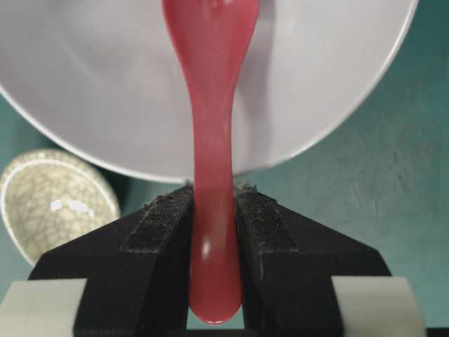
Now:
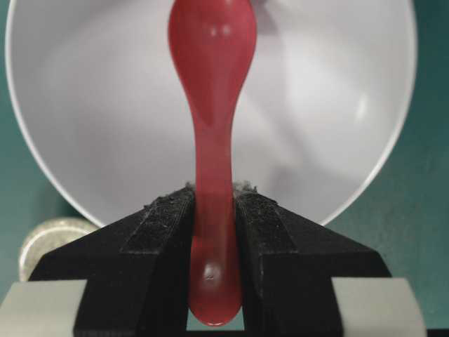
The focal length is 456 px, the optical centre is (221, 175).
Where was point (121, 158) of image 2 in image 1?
[92, 73]
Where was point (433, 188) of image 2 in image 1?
out of view
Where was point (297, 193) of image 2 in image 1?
[295, 101]
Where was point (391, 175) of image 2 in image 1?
[406, 84]
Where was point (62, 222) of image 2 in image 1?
[40, 154]
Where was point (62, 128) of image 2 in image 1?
[16, 35]
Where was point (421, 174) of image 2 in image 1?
[440, 82]
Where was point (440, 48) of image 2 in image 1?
out of view
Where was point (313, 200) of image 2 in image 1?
[313, 107]
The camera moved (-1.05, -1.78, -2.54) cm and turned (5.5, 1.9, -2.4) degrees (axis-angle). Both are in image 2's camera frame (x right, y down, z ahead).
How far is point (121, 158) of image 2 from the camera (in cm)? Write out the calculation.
Match in image 1: (92, 73)
Lens distortion: small
With the camera's turn undone = (92, 73) rotated by (-5.5, -1.9, 2.4) degrees = (81, 112)
Shift in y = 112 - 158 = -46 px
Pixels from centre = 112 - 175 = -63 px
Depth = (focal length * move down - pixels from centre * move ahead) / shift = (456 * (-1.78) - (-63) * (-2.54)) / (-46) = (-811.68 - 160.02) / (-46) = -971.7 / (-46) = 21.1 cm
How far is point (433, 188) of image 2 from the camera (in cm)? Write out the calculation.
Match in image 1: out of view, so can't triangulate
Depth ~ 24.6 cm
